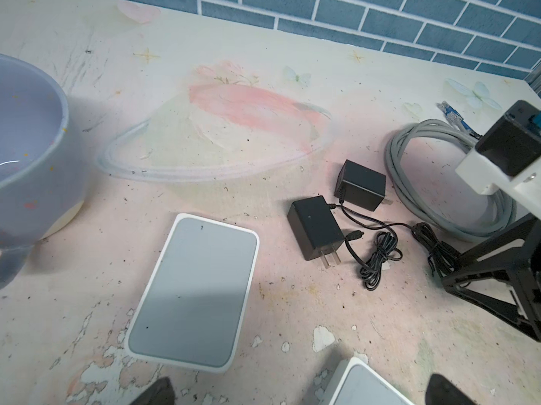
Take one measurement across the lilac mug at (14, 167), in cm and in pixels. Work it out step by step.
True size ≈ 13.5 cm
Edge pixels: (14, 57), (14, 277)
Size in pixels = 277 − 57 = 220 px
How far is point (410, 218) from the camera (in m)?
0.308
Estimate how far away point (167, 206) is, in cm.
23.7
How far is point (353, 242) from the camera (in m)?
0.270
